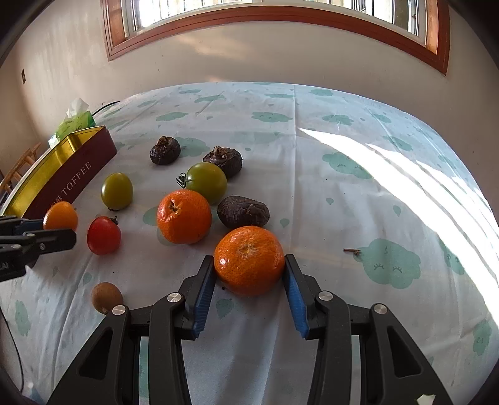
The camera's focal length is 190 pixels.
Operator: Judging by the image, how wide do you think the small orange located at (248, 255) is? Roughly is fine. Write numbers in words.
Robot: four centimetres
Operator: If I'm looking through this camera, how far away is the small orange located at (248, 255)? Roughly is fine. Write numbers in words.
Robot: ten centimetres
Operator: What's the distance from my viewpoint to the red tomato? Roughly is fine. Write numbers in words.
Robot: twelve centimetres
